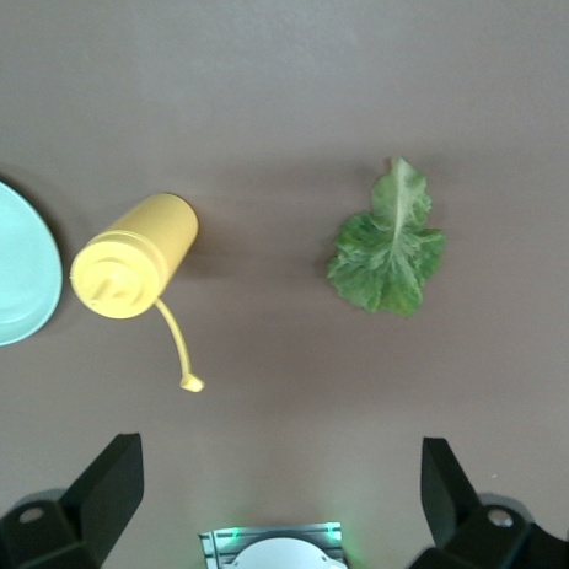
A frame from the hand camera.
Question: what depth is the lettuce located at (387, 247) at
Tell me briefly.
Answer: Seen from the camera, the lettuce located at (387, 247) lies at a depth of 49.7 cm.

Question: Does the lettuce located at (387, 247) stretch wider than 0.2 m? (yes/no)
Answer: no

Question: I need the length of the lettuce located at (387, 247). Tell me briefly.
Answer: Lengthwise, the lettuce located at (387, 247) comes in at around 15.7 cm.

